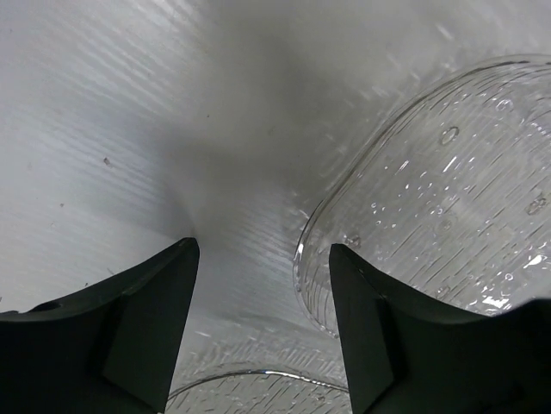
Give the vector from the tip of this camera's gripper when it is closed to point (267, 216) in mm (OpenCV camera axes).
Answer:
(2, -14, 0)

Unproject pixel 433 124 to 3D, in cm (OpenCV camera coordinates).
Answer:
(6.4, -3.5, 13.7)

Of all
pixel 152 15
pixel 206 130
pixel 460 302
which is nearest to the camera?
pixel 152 15

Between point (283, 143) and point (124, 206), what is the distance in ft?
0.232

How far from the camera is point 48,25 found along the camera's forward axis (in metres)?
0.107

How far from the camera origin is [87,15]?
0.106 m

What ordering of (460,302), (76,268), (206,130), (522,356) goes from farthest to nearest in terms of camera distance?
(460,302), (76,268), (206,130), (522,356)

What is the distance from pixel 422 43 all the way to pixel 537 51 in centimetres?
4.7

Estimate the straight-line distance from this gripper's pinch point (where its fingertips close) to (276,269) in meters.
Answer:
0.021

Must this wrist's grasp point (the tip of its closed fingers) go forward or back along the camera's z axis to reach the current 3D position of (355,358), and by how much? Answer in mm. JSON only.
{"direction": "back", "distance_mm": 46}

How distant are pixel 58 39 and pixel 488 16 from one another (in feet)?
0.483

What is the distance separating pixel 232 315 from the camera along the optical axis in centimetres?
17.6

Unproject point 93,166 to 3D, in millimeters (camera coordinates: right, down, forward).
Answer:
(-71, -17, 130)

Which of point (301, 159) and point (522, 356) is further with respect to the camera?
point (301, 159)

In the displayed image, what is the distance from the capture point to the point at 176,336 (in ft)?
0.404

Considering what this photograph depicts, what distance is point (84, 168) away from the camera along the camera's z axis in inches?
5.13

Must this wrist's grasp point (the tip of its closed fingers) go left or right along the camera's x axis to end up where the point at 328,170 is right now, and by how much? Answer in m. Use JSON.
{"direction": "right", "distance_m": 0.028}

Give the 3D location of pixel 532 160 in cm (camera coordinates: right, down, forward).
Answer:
(11.5, -2.2, 15.0)

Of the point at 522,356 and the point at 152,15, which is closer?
the point at 522,356

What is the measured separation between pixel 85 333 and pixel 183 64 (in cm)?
9.0

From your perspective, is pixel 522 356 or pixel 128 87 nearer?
pixel 522 356

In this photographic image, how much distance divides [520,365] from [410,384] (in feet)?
0.099

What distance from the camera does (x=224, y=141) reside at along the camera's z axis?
5.17 inches

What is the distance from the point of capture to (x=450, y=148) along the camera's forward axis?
0.469ft

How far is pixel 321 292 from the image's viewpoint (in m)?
0.175

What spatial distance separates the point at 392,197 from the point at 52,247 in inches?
5.95

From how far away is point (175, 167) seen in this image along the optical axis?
0.440 feet
